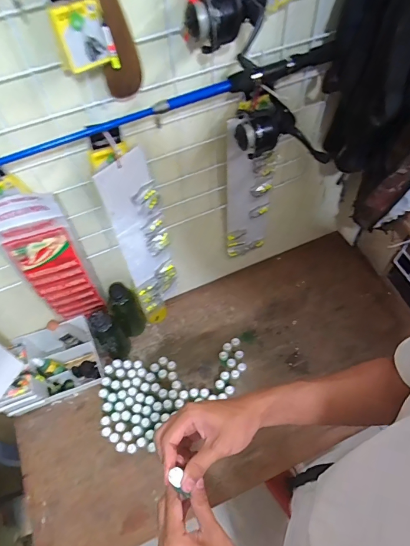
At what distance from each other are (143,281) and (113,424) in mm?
318

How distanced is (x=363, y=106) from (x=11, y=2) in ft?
1.659

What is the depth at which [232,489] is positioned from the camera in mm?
735

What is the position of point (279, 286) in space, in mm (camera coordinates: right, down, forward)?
(197, 38, 965)

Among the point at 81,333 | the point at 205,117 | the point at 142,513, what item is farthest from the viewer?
the point at 81,333

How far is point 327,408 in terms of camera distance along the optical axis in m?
0.467

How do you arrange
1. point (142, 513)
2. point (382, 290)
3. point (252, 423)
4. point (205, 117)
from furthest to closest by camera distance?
1. point (382, 290)
2. point (142, 513)
3. point (205, 117)
4. point (252, 423)

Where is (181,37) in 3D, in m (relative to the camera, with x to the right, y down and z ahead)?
(-0.031, -0.302, 0.485)

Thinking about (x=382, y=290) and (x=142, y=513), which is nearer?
(x=142, y=513)

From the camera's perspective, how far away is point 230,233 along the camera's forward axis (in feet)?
2.796

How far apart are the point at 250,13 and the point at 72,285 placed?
0.534 m

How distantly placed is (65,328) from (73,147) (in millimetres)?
461

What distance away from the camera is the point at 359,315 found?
0.928 meters

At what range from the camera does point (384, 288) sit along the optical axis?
97.6 cm

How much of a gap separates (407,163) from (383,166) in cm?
8.4

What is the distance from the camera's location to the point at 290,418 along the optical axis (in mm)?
464

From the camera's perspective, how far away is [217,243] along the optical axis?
0.912 metres

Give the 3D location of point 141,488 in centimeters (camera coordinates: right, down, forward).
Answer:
(-13.8, 46.3, 76.1)

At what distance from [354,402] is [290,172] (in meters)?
0.479

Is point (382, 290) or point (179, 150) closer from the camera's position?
point (179, 150)

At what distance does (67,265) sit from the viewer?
2.184 ft

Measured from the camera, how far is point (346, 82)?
0.556 m

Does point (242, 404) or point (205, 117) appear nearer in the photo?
point (242, 404)
